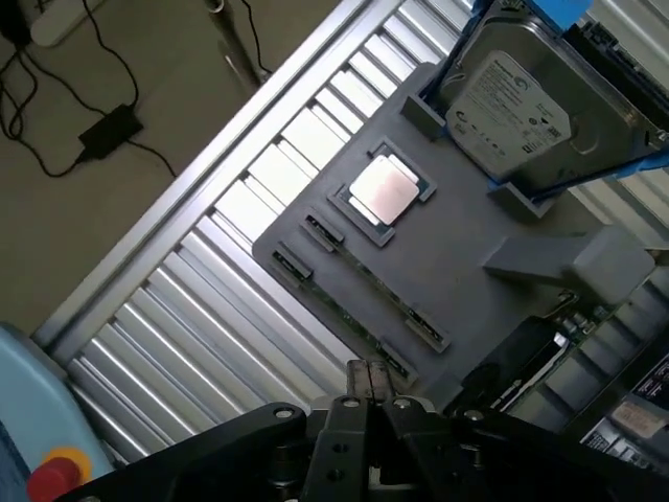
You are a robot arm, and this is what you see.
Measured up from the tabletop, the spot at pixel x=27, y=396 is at 4.4 cm.
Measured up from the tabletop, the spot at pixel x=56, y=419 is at 4.4 cm.
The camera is 33.3 cm above the tabletop.
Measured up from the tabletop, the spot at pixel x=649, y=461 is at 5.1 cm.
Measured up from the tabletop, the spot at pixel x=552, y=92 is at 13.5 cm.
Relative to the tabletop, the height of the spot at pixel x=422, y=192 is 2.0 cm.
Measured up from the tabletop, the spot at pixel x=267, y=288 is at 0.0 cm.
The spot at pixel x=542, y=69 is 14.1 cm above the tabletop.
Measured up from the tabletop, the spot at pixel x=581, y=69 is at 15.5 cm.
